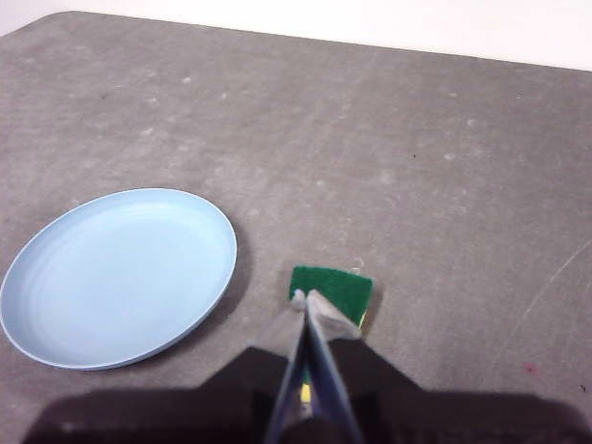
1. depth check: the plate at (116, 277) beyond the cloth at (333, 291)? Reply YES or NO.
YES
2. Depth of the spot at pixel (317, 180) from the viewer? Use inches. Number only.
19.7
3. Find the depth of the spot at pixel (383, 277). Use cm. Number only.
39.7
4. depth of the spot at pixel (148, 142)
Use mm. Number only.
569
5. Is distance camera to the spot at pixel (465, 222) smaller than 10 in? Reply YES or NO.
NO
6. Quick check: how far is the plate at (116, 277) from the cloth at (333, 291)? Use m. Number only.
0.204
